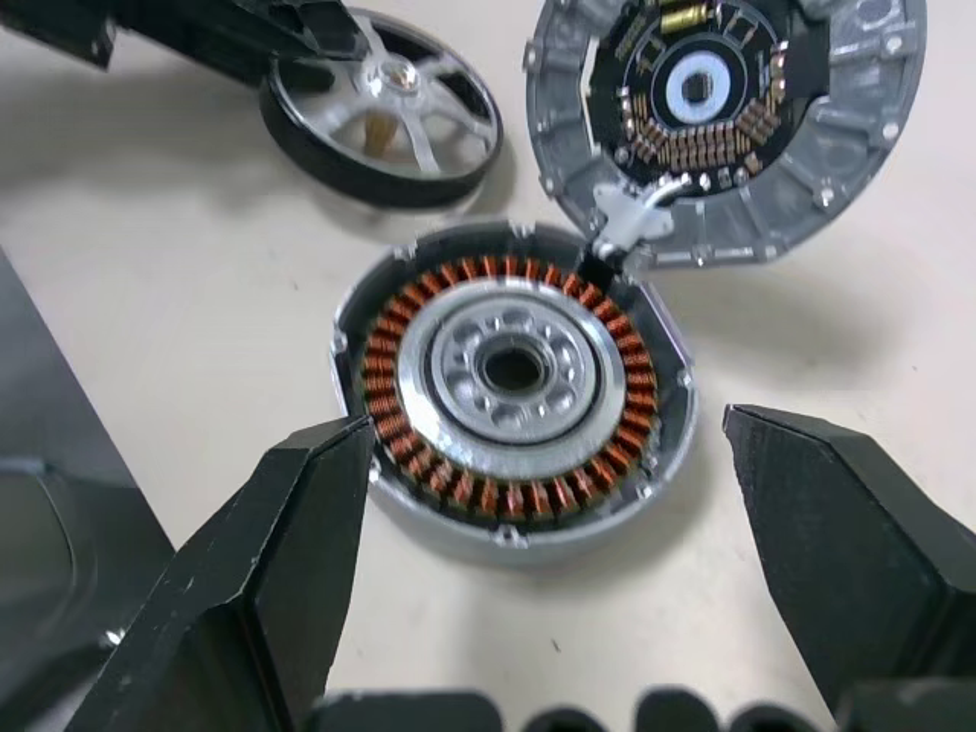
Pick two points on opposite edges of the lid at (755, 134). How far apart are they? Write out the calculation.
Real size ≈ 8.8 cm
Opposite edges: (531, 134), (900, 134)
Size in the image = 900 − 531 = 369 px
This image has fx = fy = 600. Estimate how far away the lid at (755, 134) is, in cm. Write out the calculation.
Distance = focal length × real size ÷ size in the image = 600 × 8.8 ÷ 369 = 14.3 cm
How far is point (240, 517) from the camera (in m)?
0.07
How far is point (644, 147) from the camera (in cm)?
16.0
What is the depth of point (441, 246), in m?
0.17
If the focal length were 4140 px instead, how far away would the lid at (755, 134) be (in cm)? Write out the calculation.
Distance = focal length × real size ÷ size in the image = 4140 × 8.8 ÷ 369 = 98.7 cm
